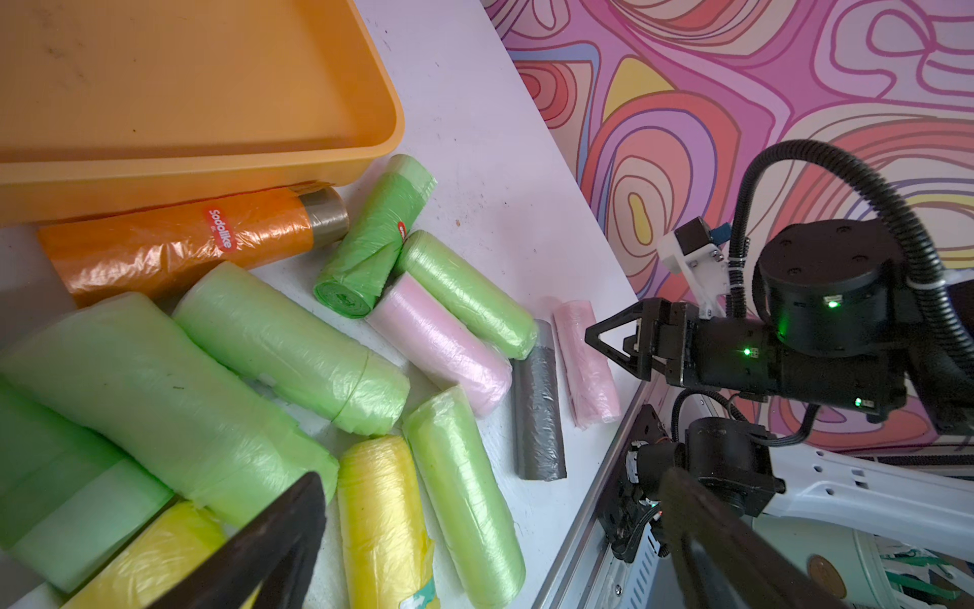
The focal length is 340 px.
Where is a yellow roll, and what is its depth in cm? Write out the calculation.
Pixel: (387, 544)
Edge pixels: (341, 529), (424, 521)
Size in pixels = √((424 - 341)² + (529 - 521)²) = 83 px
True size ≈ 5.0 cm
Distance from the camera = focal length · true size / size in pixels = 340 · 5.0 / 83 = 20.5 cm
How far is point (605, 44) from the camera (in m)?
0.558
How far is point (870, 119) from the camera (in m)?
0.416
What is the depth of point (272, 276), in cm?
24.5
